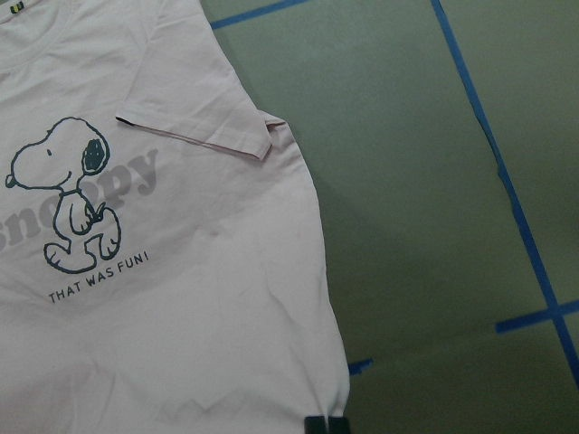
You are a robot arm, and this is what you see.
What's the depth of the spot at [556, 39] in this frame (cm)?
44.4 cm
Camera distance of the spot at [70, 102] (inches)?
18.7 in
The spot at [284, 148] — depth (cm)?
44.7 cm
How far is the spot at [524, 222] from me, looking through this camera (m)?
0.414 m
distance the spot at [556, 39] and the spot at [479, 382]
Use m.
0.366 m
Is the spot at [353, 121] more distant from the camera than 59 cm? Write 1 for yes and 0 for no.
0
